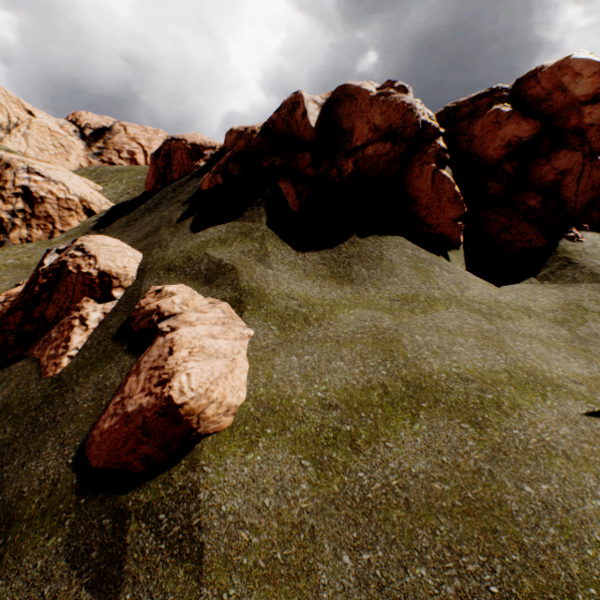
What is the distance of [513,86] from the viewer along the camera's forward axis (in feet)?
53.8

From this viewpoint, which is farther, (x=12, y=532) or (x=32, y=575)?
(x=12, y=532)

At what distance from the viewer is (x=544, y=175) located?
15.1 metres

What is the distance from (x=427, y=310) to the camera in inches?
334

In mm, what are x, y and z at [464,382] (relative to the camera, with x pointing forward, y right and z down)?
(6188, 3393, 1692)

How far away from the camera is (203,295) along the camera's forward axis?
8.30 m

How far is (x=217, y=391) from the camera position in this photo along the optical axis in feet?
17.3

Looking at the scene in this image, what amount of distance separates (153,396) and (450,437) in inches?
206

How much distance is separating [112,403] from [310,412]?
12.6 ft

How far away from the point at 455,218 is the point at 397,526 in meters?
11.0

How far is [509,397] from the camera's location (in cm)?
602

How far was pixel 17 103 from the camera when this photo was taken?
136 ft

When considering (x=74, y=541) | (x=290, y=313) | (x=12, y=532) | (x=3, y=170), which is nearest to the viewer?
(x=74, y=541)

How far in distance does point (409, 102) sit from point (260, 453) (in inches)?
493

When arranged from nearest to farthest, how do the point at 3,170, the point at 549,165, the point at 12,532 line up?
the point at 12,532
the point at 549,165
the point at 3,170

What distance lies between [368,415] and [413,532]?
1.76 meters

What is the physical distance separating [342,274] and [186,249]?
529cm

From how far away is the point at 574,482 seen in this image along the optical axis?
4789 millimetres

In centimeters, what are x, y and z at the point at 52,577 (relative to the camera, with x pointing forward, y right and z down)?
(409, -337, 379)

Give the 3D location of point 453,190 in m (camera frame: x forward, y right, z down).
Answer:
(11.58, 5.92, -4.22)

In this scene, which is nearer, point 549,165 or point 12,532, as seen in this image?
point 12,532

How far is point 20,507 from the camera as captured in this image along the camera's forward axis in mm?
4910

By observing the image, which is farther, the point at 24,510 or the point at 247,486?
the point at 24,510
